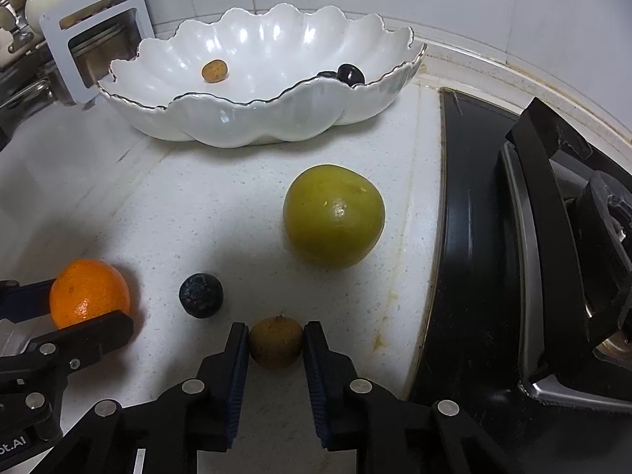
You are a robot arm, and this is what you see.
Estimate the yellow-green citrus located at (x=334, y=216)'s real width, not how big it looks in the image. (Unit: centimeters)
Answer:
4.5 cm
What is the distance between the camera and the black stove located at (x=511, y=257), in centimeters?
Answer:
13.3 cm
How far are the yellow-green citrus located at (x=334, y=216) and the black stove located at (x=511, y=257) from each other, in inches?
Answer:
4.6 in
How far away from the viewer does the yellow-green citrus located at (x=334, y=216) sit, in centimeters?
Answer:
11.7 cm
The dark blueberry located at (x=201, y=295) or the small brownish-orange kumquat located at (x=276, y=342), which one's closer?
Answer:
the small brownish-orange kumquat
